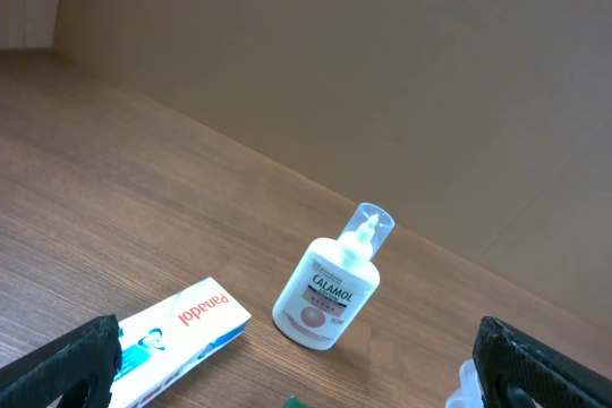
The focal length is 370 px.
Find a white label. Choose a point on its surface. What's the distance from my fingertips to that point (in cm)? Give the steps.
Where the fingertips would meet: pixel (296, 335), depth ~ 9.5 cm
White label: pixel (328, 295), depth ~ 29.1 cm
Ahead = object depth - fingertip depth = 29.1 - 9.5 = 19.6 cm
Right of the fingertips ~ 2.3 cm
Down from the fingertips ~ 3.8 cm
Total distance = sqrt(ahead**2 + right**2 + down**2) = sqrt(19.6**2 + 2.3**2 + 3.8**2) = 20.1 cm
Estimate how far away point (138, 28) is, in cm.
58.7
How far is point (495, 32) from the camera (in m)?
0.486
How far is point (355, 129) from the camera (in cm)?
58.2
